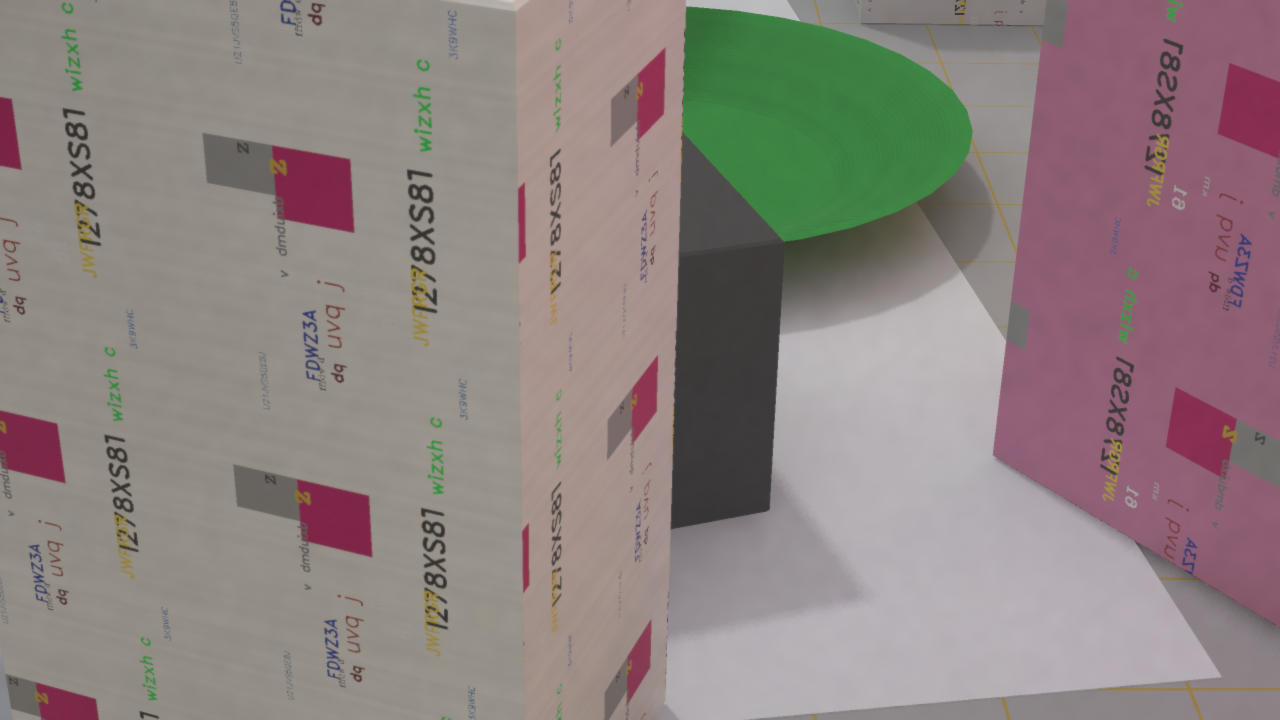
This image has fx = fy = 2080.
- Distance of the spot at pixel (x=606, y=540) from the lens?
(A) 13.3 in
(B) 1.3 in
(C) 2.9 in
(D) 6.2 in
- (A) 13.3 in
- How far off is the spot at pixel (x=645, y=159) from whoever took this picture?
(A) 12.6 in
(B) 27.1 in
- (A) 12.6 in
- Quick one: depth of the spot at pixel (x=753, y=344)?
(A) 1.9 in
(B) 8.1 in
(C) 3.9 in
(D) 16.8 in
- (D) 16.8 in
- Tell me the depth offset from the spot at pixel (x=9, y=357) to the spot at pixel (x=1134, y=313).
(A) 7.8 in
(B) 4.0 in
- (B) 4.0 in
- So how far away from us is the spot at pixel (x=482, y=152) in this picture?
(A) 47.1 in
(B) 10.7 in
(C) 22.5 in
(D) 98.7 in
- (B) 10.7 in
